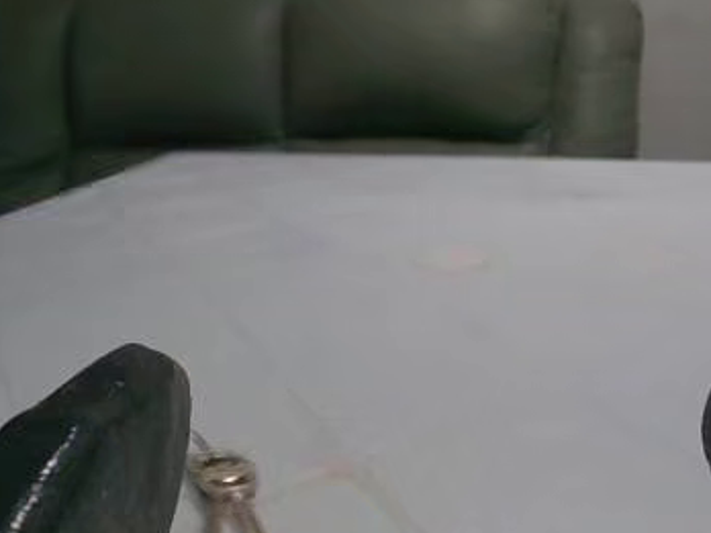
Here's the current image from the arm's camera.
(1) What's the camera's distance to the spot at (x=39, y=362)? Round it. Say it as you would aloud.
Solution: Thirty-eight centimetres.
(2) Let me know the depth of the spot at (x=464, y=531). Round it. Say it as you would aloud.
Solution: Twenty-five centimetres.
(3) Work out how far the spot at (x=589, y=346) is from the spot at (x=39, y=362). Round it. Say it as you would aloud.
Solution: Twenty-six centimetres.
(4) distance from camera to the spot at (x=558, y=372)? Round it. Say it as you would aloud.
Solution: Thirty-five centimetres.
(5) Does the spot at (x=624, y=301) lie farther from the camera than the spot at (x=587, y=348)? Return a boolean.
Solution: True
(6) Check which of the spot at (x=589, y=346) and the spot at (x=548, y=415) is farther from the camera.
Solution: The spot at (x=589, y=346).
